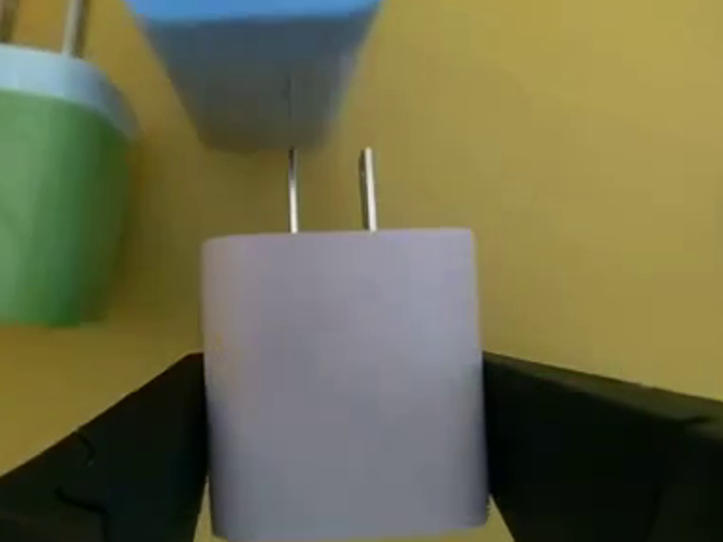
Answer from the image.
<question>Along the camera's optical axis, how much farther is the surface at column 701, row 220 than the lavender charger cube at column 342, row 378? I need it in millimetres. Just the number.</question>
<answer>40</answer>
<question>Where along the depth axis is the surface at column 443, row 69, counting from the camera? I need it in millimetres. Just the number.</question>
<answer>123</answer>
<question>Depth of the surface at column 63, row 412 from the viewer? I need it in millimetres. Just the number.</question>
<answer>112</answer>
